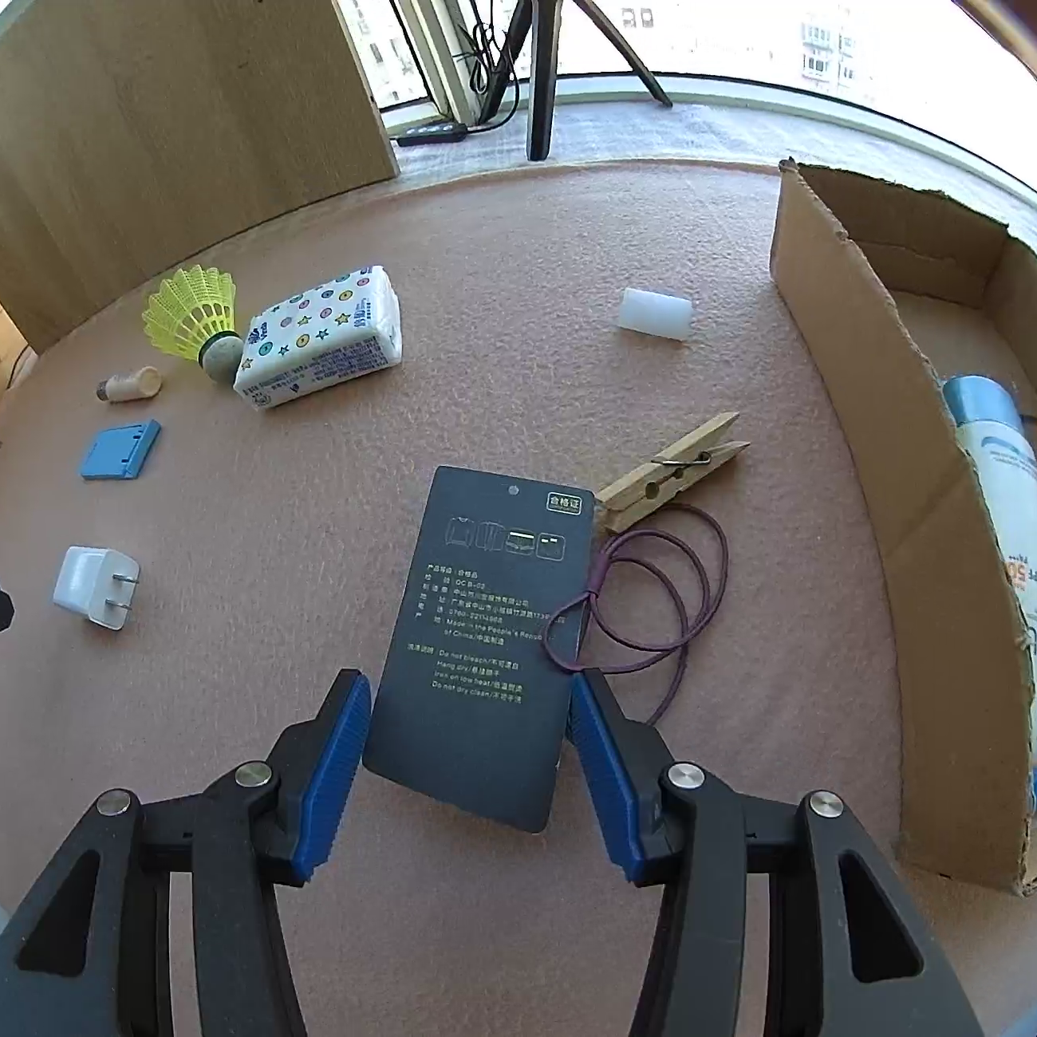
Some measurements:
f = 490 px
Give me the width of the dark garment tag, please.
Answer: Just about 3.9 centimeters.
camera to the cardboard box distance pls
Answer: The camera is 11.0 centimeters from the cardboard box.
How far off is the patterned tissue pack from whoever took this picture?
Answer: It's about 18.6 centimeters away.
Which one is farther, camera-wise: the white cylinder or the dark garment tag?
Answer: The white cylinder is the more distant one.
